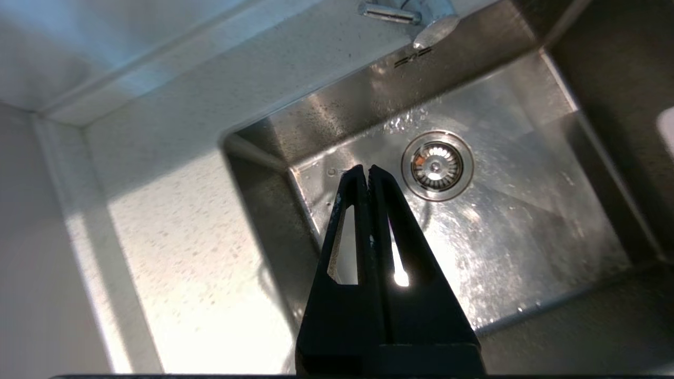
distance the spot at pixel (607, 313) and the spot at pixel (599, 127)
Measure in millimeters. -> 271 millimeters
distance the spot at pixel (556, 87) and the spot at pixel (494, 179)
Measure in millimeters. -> 177 millimeters
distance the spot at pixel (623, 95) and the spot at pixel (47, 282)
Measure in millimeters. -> 703 millimeters
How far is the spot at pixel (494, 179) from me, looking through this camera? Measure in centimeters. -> 56.9 centimeters
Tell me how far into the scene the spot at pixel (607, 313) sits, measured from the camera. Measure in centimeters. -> 46.6 centimeters
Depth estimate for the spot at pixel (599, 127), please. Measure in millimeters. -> 507 millimeters
